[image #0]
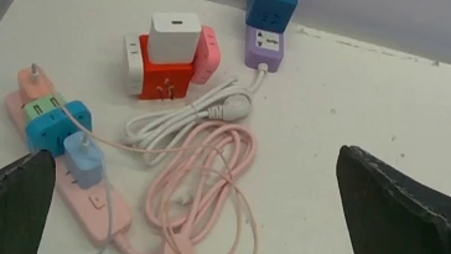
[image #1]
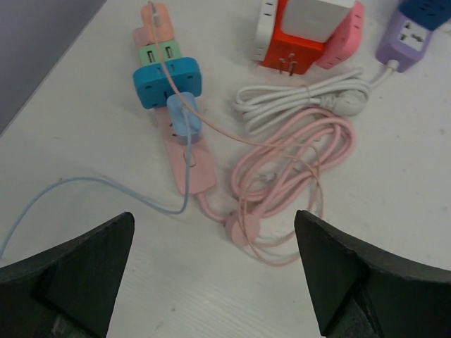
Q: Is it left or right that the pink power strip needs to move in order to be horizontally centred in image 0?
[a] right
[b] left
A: a
